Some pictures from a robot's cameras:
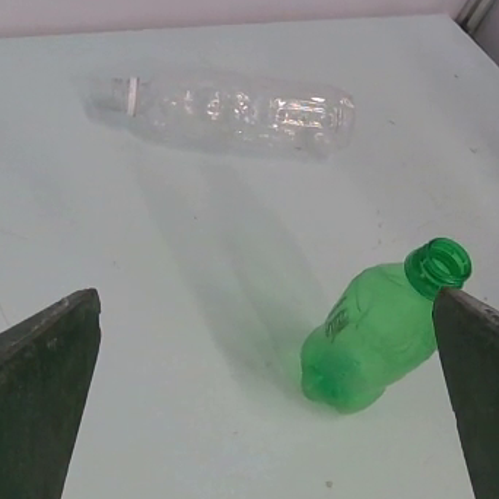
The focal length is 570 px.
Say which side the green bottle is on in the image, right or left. Right.
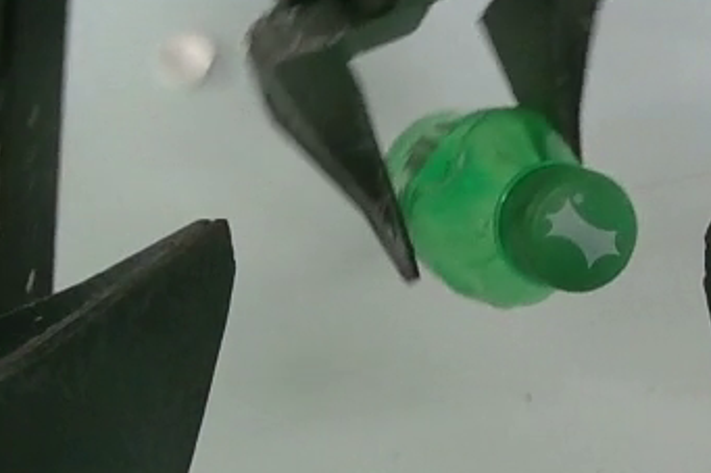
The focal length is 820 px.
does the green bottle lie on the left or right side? Right.
